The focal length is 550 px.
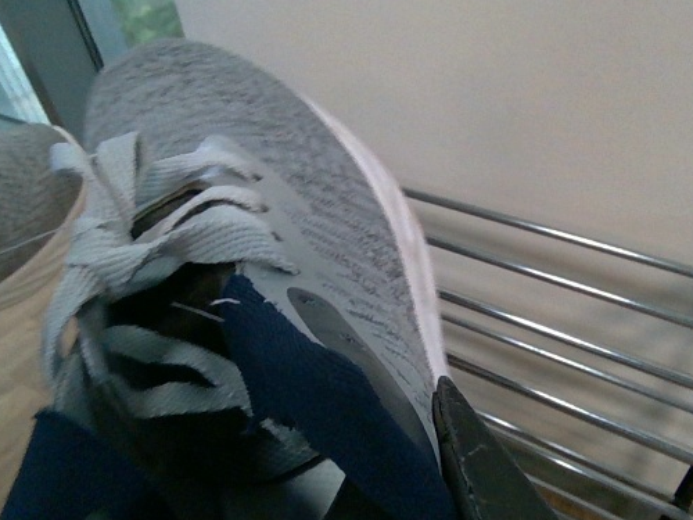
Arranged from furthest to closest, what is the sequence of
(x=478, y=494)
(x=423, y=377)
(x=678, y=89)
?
(x=678, y=89)
(x=423, y=377)
(x=478, y=494)

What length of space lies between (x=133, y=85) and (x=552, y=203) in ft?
1.37

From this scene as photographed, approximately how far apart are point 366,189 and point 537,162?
0.39 metres

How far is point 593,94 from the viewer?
426mm

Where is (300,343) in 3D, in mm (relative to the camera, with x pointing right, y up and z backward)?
(-6, -12, -77)

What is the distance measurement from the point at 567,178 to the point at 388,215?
1.289 ft

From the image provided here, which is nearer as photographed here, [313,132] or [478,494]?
[478,494]

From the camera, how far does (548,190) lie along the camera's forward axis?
49.3 centimetres

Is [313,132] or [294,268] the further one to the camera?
[313,132]

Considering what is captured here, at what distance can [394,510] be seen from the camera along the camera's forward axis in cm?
6.4

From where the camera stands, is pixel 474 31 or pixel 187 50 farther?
pixel 474 31

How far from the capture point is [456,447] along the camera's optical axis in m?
0.07

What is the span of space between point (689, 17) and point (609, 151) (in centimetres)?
11.3

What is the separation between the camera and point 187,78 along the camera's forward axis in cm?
15.8

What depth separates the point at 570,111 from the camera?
44.4 cm

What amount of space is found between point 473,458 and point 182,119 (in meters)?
0.12

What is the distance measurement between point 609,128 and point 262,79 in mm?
369

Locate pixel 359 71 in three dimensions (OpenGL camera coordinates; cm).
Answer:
(1.3, 18.3, -54.0)

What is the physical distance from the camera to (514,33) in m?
0.43

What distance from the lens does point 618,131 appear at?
0.43 meters

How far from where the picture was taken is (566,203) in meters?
0.49

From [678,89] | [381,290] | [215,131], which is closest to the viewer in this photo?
[381,290]

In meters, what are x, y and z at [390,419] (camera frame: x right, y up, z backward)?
(0.006, -0.022, -0.076)
